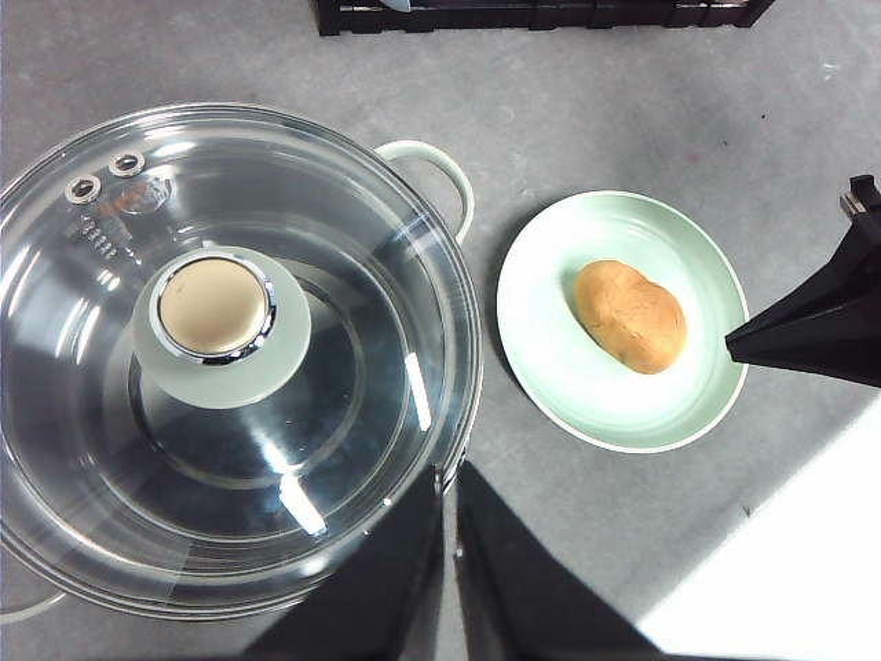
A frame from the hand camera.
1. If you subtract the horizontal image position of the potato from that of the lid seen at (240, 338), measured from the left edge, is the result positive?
No
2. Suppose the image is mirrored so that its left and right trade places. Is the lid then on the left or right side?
Right
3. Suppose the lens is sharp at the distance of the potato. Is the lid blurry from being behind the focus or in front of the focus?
In front of the focus
